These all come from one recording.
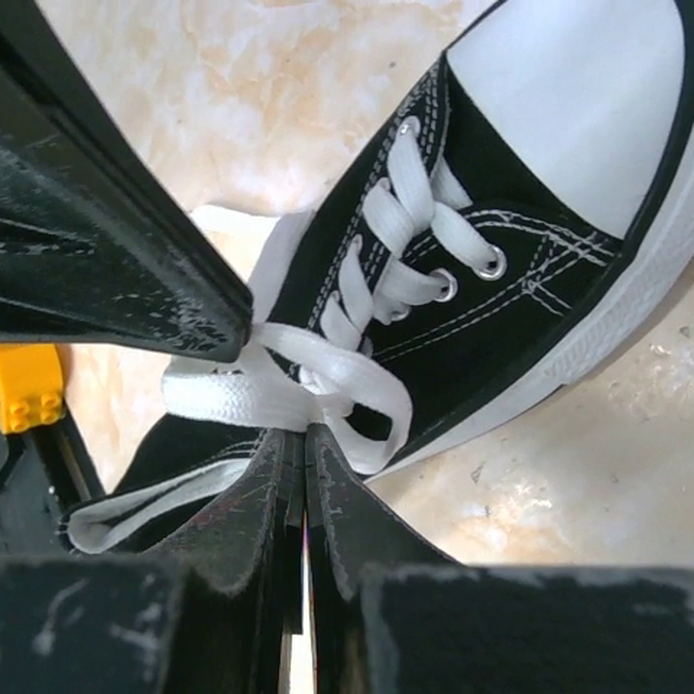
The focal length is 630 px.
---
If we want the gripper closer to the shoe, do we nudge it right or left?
Right.
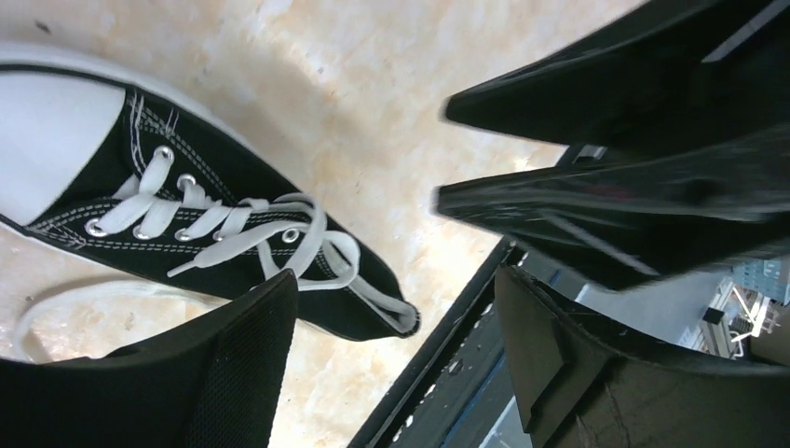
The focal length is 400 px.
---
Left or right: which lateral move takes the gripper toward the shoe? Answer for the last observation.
Left.
